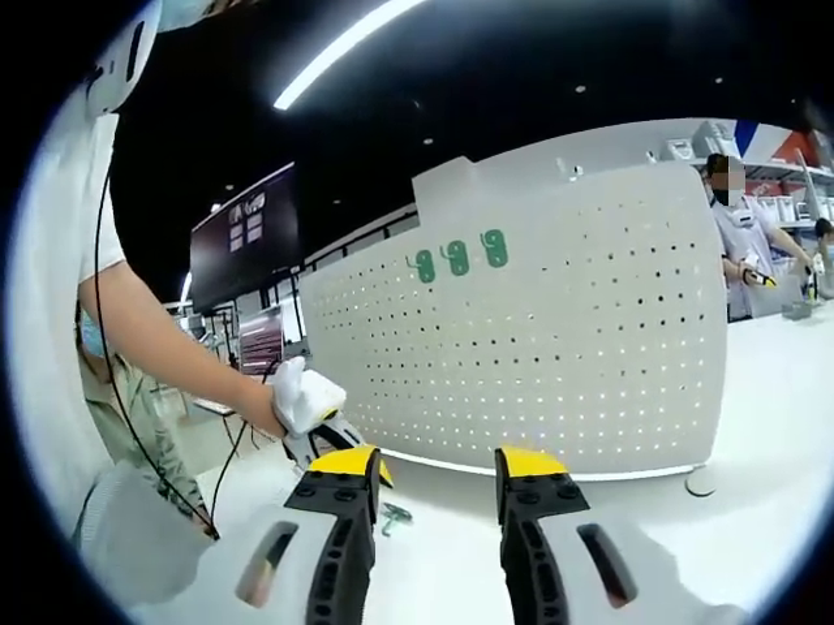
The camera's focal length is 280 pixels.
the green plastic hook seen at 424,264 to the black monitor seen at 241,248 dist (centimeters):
70.2
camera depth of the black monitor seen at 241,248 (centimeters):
70.2
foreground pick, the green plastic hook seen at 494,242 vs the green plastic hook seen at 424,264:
green plastic hook seen at 494,242
